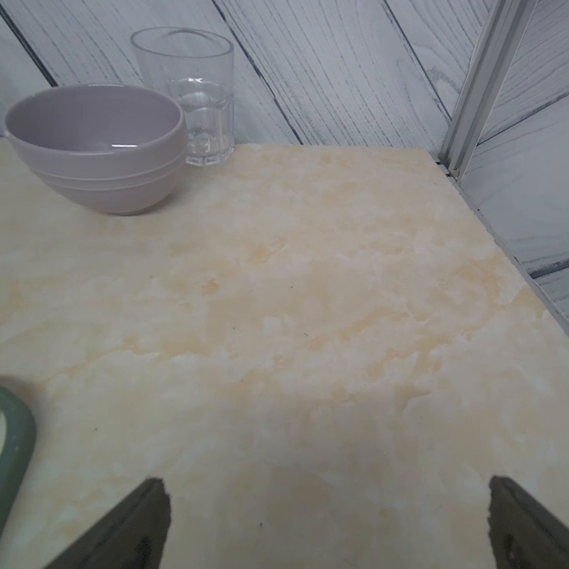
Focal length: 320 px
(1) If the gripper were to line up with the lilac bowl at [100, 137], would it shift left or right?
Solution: Left, I think.
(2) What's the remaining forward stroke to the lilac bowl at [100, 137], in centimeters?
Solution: 27.0 centimeters along the approach axis.
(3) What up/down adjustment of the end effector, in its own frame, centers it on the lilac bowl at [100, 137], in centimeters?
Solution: You'd move 7.3 centimeters up.
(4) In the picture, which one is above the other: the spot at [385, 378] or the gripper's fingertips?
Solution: The spot at [385, 378] appears above the gripper's fingertips in the picture.
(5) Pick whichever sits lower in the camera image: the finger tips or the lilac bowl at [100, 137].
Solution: The finger tips are lower in the camera image.
